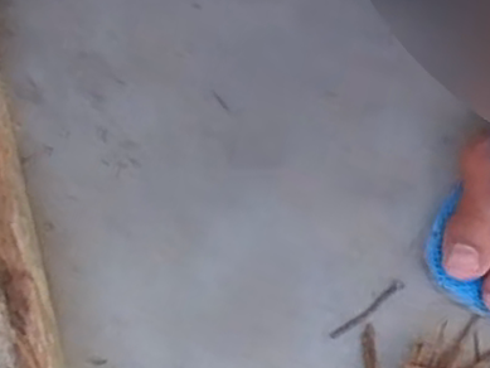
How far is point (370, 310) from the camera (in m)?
0.459
